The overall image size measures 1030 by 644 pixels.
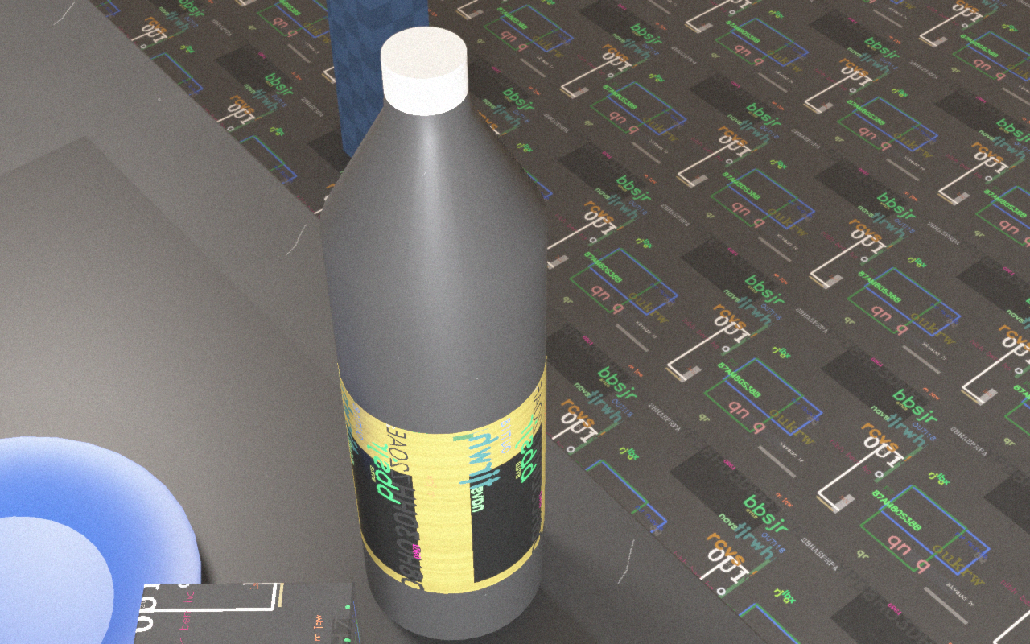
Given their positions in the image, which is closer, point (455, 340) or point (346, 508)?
point (455, 340)

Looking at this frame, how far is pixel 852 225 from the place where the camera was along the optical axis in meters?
2.181

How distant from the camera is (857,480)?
1.870m

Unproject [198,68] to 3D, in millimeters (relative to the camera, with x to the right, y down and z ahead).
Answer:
(-505, -405, 2443)

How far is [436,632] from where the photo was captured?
2.379 feet

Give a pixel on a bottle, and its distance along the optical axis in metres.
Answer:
(441, 348), 0.579 metres

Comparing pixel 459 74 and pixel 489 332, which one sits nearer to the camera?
pixel 459 74

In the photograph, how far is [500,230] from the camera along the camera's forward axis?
0.561 metres

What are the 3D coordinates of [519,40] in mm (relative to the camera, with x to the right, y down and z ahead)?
(7, -457, 2487)

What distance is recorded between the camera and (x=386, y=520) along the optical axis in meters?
0.673

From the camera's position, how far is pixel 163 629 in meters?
0.500

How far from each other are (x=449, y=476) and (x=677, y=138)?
1.734 meters

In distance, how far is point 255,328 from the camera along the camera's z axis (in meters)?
0.869

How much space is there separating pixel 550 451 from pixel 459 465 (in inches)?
7.13

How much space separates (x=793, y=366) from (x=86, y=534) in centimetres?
136.2

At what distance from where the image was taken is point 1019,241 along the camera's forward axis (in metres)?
2.158

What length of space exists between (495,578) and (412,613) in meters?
0.048

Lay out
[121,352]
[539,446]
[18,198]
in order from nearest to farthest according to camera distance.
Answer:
[539,446] → [121,352] → [18,198]
